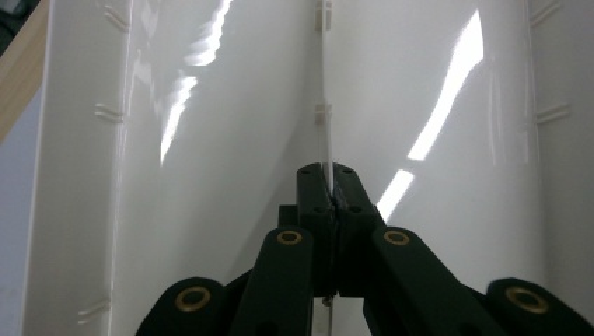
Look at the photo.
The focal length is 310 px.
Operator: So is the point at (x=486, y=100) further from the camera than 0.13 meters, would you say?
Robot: Yes
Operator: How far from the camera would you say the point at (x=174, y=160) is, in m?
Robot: 0.178 meters
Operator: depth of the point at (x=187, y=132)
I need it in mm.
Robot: 180 millimeters
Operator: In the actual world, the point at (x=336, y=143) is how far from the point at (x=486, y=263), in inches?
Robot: 4.2 inches
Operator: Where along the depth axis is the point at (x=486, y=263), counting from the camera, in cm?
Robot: 16.8 centimeters
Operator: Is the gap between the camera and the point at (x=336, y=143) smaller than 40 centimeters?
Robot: Yes
